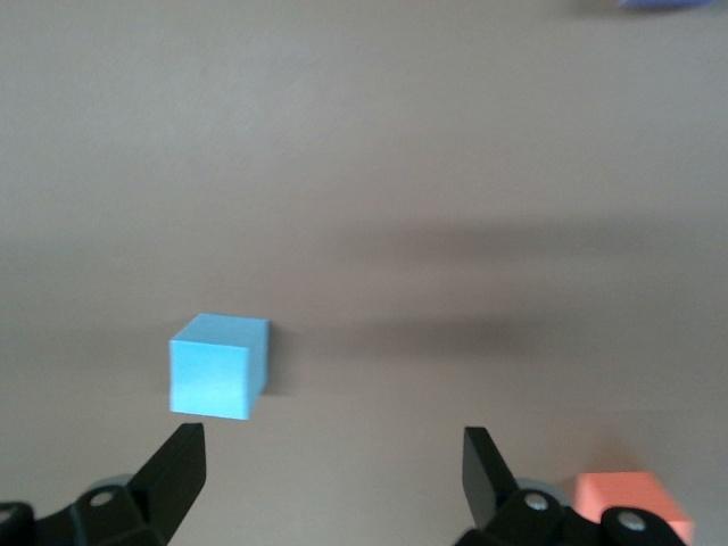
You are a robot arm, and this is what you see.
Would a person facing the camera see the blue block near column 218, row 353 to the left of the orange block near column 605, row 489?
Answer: No
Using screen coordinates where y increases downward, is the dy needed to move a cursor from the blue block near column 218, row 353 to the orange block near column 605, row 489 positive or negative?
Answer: Positive
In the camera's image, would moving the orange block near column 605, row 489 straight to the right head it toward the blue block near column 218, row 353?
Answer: No
